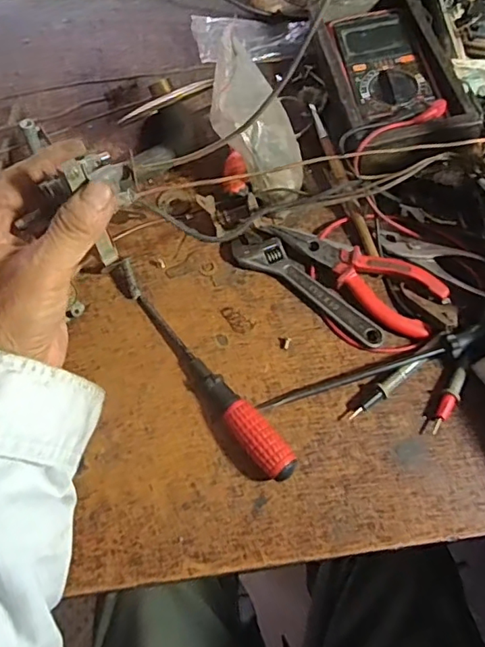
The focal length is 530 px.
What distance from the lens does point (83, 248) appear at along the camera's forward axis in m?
0.291

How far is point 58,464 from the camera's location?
12.42 inches

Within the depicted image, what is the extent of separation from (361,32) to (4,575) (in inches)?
20.79

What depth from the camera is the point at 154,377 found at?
1.289ft

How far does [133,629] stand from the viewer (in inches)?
23.39

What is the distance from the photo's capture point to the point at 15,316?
0.935 feet

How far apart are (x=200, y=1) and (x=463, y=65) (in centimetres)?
30.1

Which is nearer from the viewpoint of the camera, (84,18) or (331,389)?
(331,389)

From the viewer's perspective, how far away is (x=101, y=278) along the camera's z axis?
1.409 feet

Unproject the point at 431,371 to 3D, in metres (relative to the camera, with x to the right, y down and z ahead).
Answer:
(0.143, 0.036, 0.399)

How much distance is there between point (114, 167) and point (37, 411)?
0.149 meters

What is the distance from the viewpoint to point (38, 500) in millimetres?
303

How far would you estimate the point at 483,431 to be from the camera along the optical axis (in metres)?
0.382

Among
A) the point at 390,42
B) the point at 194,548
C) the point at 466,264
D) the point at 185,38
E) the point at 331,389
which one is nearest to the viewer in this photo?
the point at 194,548

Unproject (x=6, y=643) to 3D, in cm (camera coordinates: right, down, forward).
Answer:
(-11.6, 15.7, 28.7)

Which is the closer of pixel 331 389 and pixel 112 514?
pixel 112 514

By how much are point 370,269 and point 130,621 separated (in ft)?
1.508

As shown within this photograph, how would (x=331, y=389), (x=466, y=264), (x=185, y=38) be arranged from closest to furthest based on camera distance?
(x=331, y=389) < (x=466, y=264) < (x=185, y=38)

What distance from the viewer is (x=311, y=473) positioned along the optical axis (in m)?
0.365

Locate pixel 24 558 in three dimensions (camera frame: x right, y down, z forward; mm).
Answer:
(-107, 116, 285)

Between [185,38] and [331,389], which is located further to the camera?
[185,38]

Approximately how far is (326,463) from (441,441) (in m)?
0.084

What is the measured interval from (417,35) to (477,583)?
104.9cm
